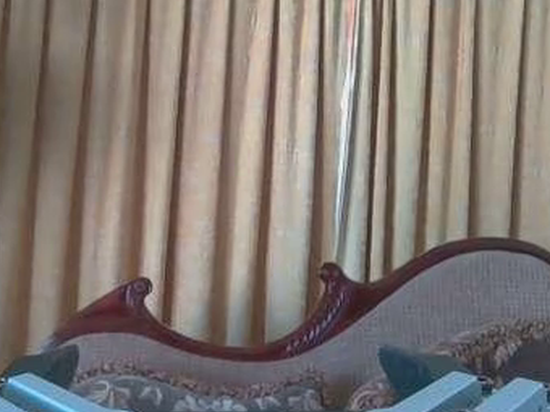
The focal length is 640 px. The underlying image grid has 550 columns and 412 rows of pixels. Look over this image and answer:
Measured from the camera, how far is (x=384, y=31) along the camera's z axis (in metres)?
2.562

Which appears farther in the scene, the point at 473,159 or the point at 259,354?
the point at 473,159

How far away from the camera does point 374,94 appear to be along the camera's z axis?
8.316ft

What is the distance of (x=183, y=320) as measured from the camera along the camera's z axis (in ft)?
7.749

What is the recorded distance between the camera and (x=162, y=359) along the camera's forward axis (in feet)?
5.758

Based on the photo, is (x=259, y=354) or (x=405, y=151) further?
(x=405, y=151)

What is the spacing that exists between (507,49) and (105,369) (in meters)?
2.012

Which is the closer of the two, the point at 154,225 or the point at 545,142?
the point at 154,225

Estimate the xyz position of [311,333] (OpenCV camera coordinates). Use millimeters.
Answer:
(103, 376, 1902)

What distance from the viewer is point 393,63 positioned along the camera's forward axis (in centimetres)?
257.1

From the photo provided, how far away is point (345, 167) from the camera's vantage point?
8.158 feet

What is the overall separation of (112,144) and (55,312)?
66.7 cm

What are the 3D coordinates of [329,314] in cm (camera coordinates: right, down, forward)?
(15.7, 32.3, 192.9)

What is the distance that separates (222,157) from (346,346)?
0.899 meters

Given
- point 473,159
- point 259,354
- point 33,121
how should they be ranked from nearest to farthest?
point 259,354
point 33,121
point 473,159

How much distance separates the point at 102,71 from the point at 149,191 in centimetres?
49.0

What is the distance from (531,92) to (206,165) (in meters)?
1.333

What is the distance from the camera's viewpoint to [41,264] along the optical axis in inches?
91.24

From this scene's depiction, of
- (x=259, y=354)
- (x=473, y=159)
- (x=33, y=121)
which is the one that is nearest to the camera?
(x=259, y=354)

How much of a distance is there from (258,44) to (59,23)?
762 mm

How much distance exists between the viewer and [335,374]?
183.1cm

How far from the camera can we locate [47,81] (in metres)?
2.330

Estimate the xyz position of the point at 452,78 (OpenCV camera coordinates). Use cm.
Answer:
(69.1, -50.5, 261.7)
